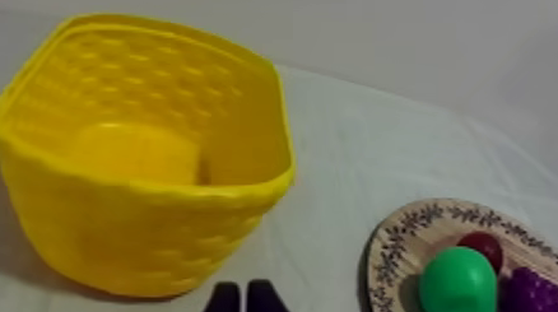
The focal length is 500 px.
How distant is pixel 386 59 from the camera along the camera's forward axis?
2.385 feet

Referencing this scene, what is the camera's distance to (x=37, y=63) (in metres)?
0.330

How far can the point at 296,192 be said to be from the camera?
47.6 centimetres

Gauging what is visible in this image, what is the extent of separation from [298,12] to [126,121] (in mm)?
322

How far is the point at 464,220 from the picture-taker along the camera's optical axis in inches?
20.26

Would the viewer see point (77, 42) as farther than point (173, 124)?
No

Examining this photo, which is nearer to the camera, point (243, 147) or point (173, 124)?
point (243, 147)

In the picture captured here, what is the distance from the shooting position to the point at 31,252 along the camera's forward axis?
0.318 m

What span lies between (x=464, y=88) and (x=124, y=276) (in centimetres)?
65.0

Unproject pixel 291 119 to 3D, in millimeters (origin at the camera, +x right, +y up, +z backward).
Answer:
(14, 44, -588)

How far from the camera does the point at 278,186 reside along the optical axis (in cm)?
28.5

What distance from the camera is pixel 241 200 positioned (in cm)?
27.0

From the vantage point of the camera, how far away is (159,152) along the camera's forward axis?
1.487 ft

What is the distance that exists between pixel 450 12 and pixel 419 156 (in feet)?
0.791

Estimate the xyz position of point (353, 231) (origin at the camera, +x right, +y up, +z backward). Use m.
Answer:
(0.070, -0.070, -0.456)

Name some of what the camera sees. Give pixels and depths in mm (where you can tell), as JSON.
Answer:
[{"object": "round wooden board", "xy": [393, 260], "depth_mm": 426}, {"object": "yellow basket", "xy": [138, 150], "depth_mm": 445}, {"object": "small red fruit", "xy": [483, 248]}, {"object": "green pear", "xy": [459, 294], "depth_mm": 355}]

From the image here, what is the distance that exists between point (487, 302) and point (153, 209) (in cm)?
27.0

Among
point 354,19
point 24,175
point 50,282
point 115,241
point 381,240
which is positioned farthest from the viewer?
point 354,19
